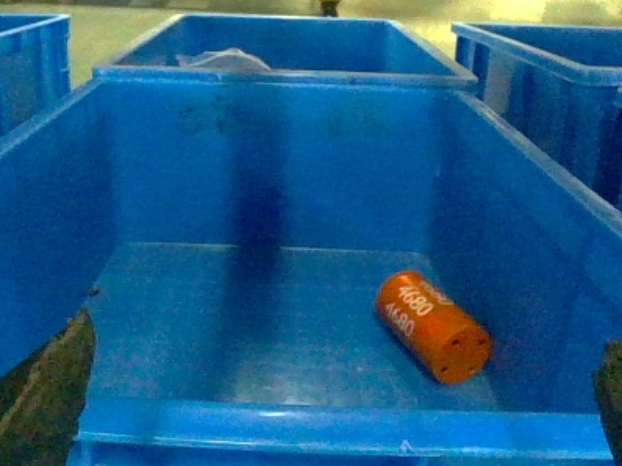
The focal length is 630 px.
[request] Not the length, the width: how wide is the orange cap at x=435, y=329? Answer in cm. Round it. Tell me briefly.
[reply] Somewhere near 4 centimetres.
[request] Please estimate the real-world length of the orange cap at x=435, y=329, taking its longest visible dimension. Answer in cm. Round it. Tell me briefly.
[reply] 9 centimetres, roughly.
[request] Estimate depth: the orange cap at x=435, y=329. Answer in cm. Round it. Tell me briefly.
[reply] Approximately 41 centimetres.
